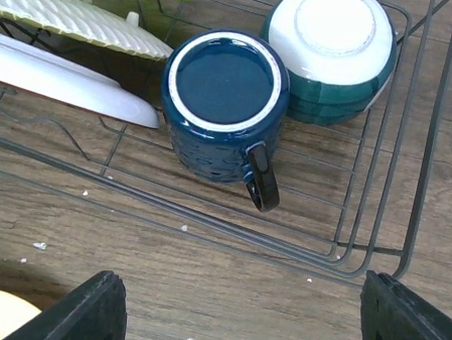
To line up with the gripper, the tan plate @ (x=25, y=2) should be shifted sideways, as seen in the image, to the right.
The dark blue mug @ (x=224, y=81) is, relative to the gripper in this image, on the left.
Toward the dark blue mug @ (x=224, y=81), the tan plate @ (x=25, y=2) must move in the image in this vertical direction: down.
